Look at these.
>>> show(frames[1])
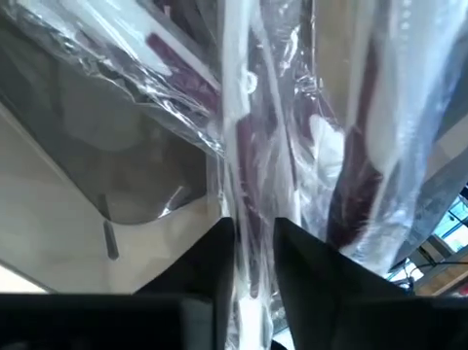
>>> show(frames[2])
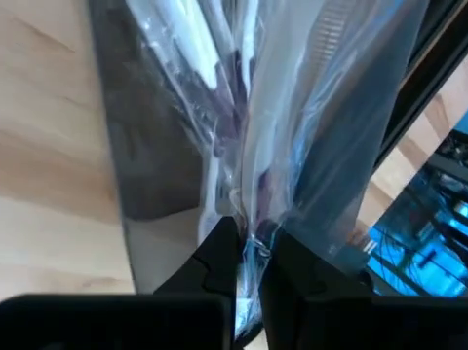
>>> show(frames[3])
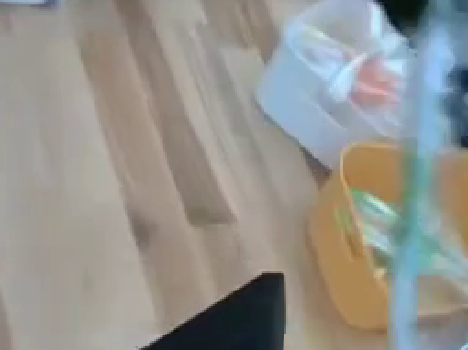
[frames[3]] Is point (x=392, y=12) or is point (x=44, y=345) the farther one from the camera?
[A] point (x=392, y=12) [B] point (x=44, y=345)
B
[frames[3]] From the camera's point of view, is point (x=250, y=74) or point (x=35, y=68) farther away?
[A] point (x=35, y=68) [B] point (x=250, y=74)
B
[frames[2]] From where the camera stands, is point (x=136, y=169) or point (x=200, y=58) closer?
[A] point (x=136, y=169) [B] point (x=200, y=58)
B
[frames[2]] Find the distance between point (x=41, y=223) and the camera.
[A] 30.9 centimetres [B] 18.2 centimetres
B
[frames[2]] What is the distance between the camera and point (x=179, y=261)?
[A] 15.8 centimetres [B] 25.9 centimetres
B
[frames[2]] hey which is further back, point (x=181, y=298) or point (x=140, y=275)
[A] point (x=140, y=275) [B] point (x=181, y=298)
A
